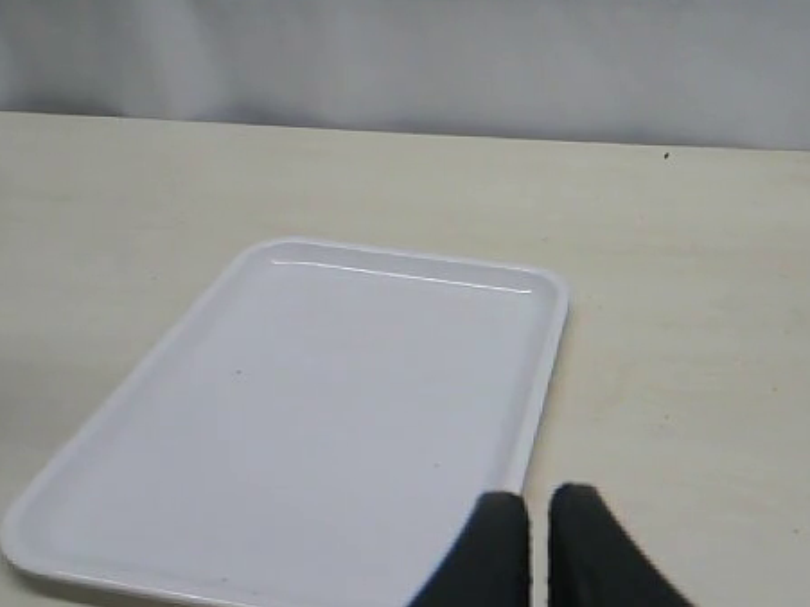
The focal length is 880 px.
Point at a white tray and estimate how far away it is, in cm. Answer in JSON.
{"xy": [291, 462], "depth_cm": 39.3}
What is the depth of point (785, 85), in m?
0.654
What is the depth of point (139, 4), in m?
0.663
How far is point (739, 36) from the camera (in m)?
0.634
